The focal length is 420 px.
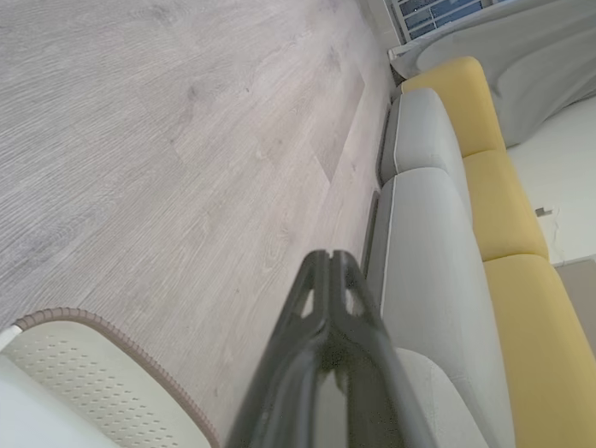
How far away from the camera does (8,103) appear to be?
55.2 centimetres

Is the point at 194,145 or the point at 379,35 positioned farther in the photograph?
the point at 379,35

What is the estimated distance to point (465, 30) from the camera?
10.771 ft

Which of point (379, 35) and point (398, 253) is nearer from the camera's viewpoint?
point (398, 253)

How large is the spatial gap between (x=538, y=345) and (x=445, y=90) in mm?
1914

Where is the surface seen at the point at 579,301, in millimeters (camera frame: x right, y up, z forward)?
(1352, -378, 1886)

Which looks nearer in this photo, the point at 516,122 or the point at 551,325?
the point at 551,325

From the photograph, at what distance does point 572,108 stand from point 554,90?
36.0 centimetres

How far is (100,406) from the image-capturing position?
0.457 metres

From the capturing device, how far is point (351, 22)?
253.3 centimetres

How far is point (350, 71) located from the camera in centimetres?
214.2

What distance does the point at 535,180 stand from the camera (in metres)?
2.835

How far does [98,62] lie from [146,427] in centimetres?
55.1

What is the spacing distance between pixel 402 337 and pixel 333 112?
100.1 centimetres

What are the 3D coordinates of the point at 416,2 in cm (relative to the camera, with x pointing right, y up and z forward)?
(103.7, 194.5, 351.7)

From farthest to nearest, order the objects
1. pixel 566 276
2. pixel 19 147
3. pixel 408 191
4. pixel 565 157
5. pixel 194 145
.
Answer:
pixel 565 157
pixel 566 276
pixel 408 191
pixel 194 145
pixel 19 147

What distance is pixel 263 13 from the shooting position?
1358mm

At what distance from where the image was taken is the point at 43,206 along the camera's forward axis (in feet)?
1.813

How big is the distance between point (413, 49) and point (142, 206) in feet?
10.957

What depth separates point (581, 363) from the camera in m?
1.386

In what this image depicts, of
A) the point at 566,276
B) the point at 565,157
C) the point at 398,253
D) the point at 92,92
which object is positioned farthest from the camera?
the point at 565,157

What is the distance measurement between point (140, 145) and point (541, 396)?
1437 mm

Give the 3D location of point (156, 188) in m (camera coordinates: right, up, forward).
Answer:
(-0.237, 0.062, 0.731)
